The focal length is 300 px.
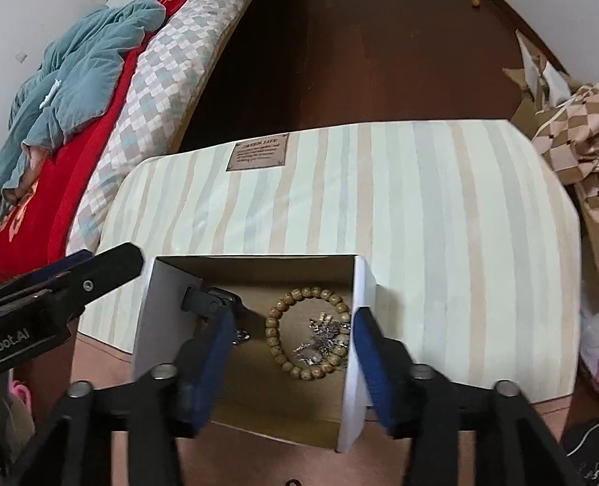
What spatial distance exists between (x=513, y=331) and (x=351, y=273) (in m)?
0.141

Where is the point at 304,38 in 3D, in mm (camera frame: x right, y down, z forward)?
(32, -972, 1185)

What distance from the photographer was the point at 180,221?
0.346m

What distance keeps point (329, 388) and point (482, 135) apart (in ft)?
0.894

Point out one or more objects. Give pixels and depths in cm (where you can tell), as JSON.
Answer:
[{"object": "wooden bead bracelet", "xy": [275, 335]}, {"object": "bed", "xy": [109, 92], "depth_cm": 50.2}, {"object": "black watch strap", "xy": [207, 296], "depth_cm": 22.7}, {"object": "open white box", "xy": [158, 296], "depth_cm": 24.1}, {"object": "striped tablecloth", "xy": [416, 223], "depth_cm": 24.4}]

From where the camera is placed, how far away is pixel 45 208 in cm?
43.3

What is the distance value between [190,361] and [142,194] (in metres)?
0.391

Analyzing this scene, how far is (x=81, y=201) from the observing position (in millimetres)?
410

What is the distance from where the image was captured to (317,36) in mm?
1159

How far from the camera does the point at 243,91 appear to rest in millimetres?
1161

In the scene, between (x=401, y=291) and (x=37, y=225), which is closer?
(x=401, y=291)

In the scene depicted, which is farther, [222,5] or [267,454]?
[222,5]

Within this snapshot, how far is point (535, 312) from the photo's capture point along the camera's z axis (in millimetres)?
179

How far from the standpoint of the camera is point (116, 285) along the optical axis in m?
0.130

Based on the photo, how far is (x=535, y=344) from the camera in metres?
0.171

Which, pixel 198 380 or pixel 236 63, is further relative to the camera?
pixel 236 63

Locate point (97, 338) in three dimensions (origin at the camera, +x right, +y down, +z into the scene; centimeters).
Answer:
(-28.0, 13.5, 33.5)

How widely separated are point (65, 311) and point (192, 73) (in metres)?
0.624
